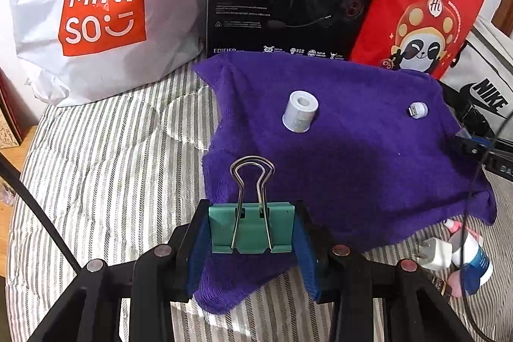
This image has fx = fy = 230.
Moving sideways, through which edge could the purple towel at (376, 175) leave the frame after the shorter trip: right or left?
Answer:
right
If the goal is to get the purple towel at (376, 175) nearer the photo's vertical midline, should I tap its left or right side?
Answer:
right
